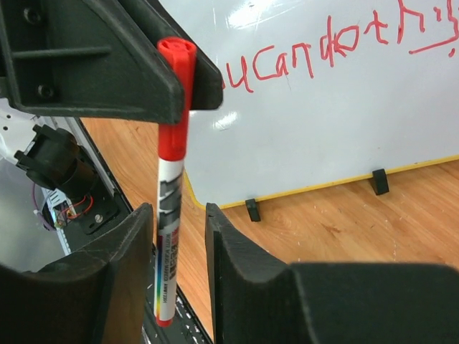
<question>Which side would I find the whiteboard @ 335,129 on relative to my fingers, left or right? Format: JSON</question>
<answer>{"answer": "right"}</answer>
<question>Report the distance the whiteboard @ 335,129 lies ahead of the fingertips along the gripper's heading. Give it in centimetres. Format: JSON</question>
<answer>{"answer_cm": 19.0}</answer>
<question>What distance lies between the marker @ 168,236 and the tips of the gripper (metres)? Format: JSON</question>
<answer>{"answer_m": 0.022}</answer>
